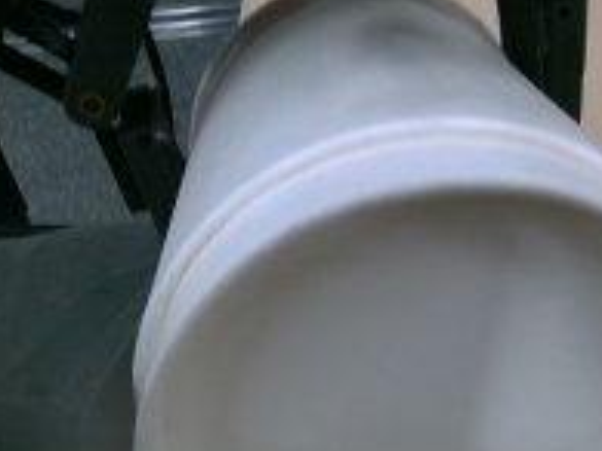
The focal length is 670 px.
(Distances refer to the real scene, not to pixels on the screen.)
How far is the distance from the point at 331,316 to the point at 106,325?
32mm

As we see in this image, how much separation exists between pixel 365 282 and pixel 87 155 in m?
1.252

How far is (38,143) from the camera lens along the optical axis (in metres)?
1.284

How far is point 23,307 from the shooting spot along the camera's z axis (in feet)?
1.087

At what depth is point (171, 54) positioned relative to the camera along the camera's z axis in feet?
4.476

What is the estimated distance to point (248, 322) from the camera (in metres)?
0.063

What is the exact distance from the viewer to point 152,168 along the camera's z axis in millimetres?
133

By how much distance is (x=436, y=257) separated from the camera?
0.199 feet

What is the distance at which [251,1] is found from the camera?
356 mm

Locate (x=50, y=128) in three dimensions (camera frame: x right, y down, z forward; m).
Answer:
(-0.467, -0.181, 1.299)

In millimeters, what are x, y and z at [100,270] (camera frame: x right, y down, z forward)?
(-99, 23, 339)

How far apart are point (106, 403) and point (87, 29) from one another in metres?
0.075

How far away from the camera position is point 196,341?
2.47 inches

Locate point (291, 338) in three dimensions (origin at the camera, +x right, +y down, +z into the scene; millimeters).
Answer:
(-1, 11, 63)

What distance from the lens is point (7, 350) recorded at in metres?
0.317

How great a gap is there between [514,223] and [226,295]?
0.027 metres
